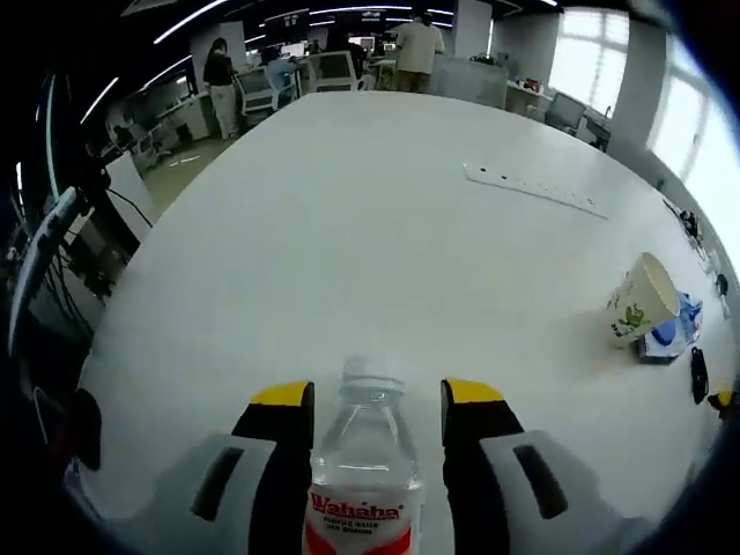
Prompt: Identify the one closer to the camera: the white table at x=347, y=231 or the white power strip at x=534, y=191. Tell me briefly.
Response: The white table is closer to the camera.

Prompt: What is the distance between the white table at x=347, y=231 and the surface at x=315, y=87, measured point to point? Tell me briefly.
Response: I'd say 2.583 m.

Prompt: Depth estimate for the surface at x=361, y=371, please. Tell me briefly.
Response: Its depth is about 0.151 m.

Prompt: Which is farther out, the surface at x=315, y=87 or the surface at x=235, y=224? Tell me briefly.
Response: Farther: the surface at x=315, y=87

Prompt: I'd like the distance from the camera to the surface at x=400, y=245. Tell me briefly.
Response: I'd estimate 0.219 m.

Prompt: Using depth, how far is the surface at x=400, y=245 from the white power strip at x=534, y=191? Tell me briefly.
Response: It's about 0.246 m.

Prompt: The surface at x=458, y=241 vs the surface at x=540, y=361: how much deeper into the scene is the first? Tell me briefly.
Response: Around 0.073 m deeper.

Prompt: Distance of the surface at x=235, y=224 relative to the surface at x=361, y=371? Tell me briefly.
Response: I get 0.212 m.

